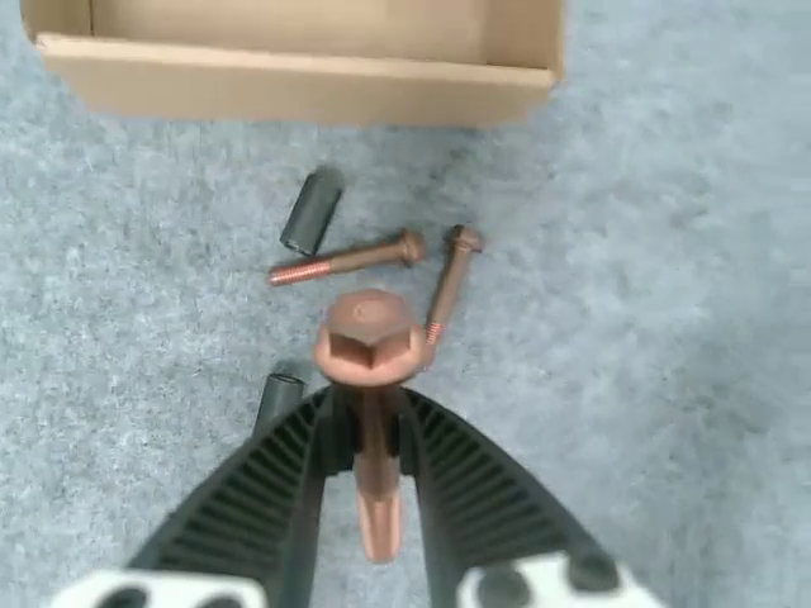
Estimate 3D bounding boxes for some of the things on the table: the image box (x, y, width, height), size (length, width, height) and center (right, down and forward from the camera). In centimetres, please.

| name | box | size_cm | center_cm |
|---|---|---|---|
| black cylinder | [280, 167, 63, 89] | [4.4, 1.7, 1.6] | [-4.2, -4.4, 26.5] |

